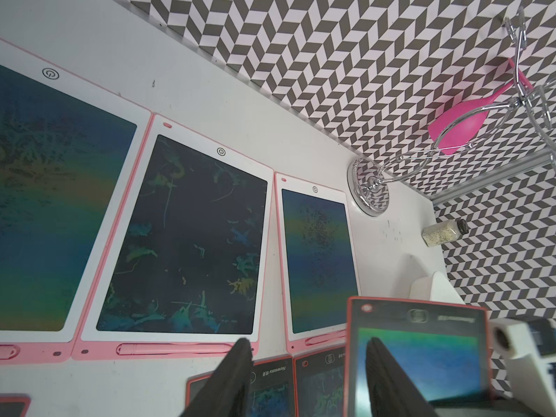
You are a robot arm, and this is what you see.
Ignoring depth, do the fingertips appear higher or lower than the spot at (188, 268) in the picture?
lower
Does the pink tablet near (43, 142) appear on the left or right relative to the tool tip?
left
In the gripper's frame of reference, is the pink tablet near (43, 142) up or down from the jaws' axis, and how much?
4.5 cm up
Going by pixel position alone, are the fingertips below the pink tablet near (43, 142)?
yes
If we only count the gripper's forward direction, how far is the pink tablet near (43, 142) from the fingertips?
19.8 cm
